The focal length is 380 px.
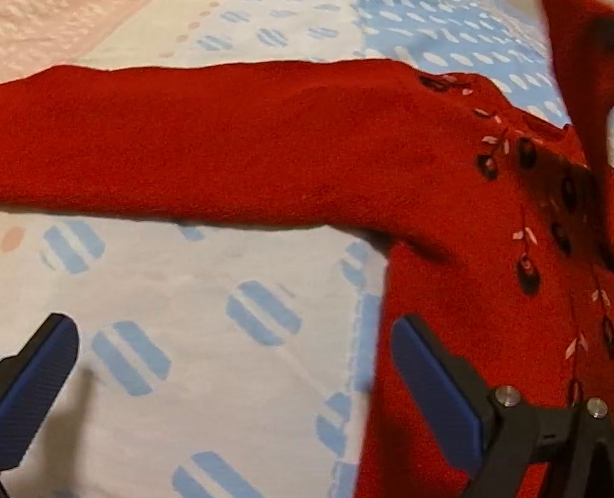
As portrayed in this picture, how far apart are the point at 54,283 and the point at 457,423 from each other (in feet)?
0.486

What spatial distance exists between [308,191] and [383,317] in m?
0.071

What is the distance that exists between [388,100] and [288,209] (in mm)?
125

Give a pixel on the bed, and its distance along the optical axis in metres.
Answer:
(183, 343), 0.132 metres

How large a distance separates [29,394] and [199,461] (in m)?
0.064

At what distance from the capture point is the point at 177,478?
10.4cm

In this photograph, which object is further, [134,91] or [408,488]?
[134,91]

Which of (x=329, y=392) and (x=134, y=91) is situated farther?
(x=134, y=91)

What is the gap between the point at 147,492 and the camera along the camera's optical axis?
9.8 centimetres

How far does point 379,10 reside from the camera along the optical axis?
0.414m

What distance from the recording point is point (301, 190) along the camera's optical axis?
182 millimetres

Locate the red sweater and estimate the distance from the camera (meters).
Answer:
[517,283], 0.182 meters

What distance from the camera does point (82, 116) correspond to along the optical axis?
0.173 m

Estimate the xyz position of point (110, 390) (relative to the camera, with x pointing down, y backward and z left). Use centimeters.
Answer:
(5.2, -11.3, 6.6)

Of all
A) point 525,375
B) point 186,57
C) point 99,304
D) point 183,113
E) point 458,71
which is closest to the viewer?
point 99,304

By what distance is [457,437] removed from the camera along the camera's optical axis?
0.075 metres

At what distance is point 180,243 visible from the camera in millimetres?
155

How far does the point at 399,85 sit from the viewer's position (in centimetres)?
26.0

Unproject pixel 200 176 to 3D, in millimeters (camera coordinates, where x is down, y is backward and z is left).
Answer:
(-34, -172, 50)
